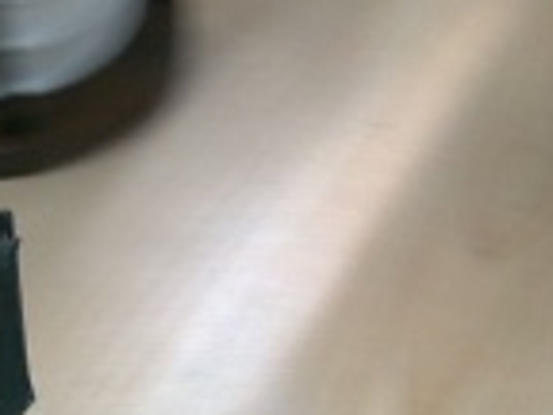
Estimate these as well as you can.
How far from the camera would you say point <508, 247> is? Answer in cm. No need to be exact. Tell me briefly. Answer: Point <508, 247> lies at roughly 21 centimetres from the camera.
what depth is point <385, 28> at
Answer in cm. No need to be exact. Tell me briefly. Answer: Point <385, 28> appears at a camera distance of 26 centimetres.
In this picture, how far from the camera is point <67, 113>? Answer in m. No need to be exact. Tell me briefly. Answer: The range from the camera to point <67, 113> is 0.21 metres.
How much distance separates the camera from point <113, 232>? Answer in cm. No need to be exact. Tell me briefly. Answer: Point <113, 232> appears at a camera distance of 20 centimetres.
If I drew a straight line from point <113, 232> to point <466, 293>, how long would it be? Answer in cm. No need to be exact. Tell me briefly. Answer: The distance from point <113, 232> to point <466, 293> is 9 centimetres.
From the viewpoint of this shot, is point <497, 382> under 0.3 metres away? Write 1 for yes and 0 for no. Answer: 1
